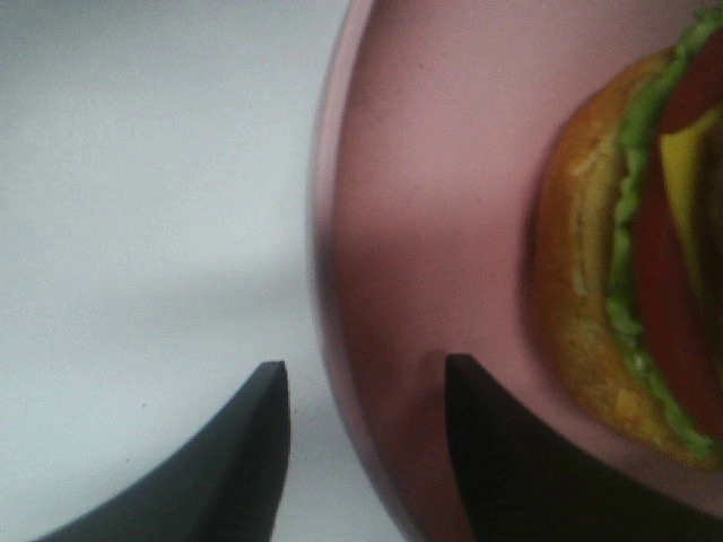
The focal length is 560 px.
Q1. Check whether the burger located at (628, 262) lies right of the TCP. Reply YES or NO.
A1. YES

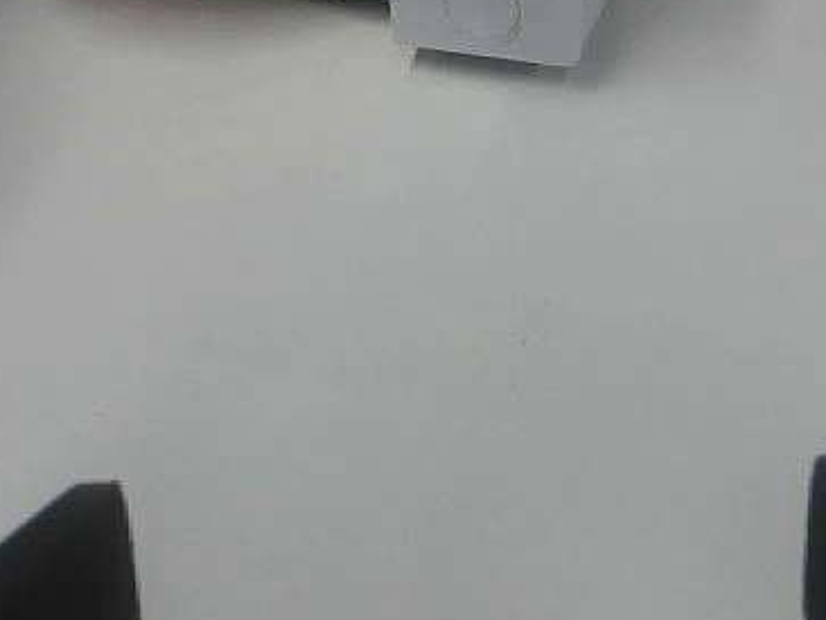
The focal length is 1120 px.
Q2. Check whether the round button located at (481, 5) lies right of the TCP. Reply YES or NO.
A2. YES

